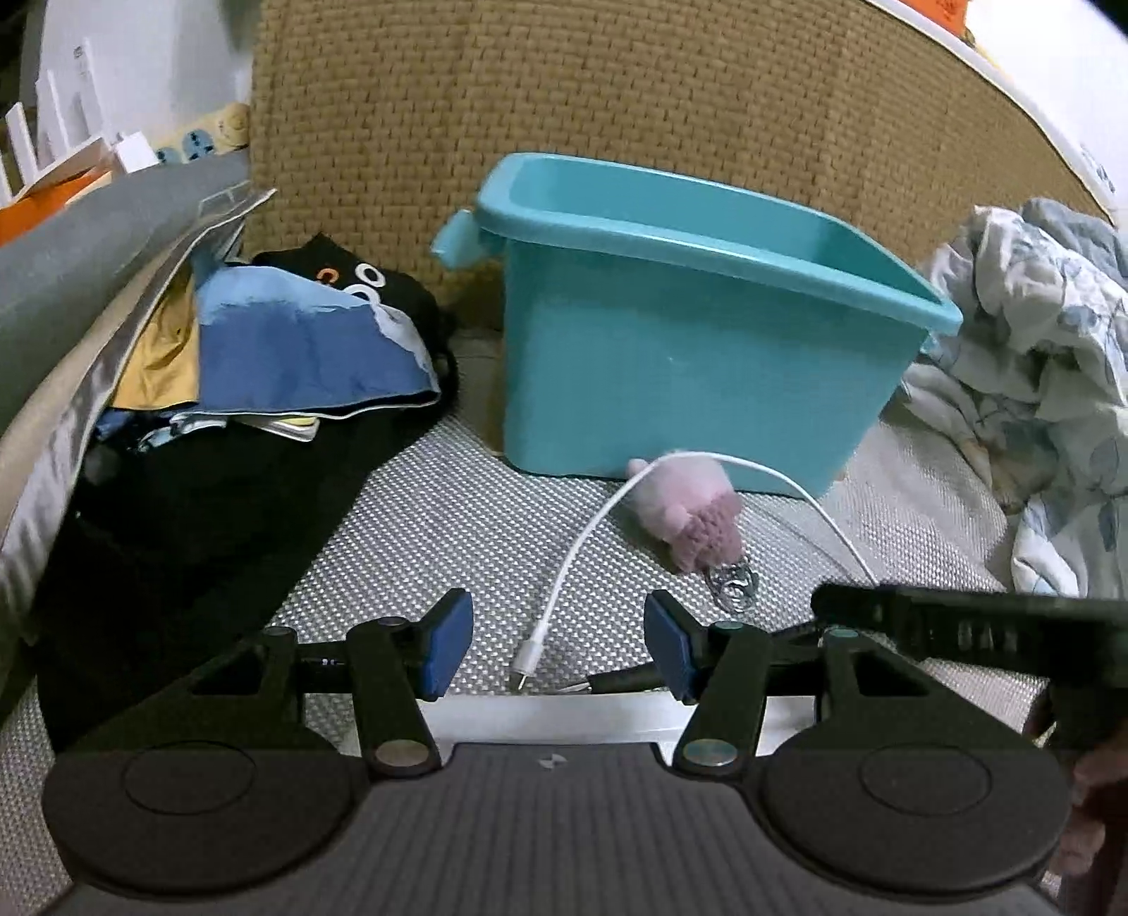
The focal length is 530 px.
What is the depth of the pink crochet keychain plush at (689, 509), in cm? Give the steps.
Real size ≈ 5.7 cm
Endpoints: (664, 463), (720, 564)
Apparent size = √((720 - 664)² + (564 - 463)²) = 115 px
Distance from the camera = focal length · real size / apparent size = 530 · 5.7 / 115 = 26.3 cm
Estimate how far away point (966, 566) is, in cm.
26.8
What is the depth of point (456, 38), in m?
0.32
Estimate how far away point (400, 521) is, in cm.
26.4
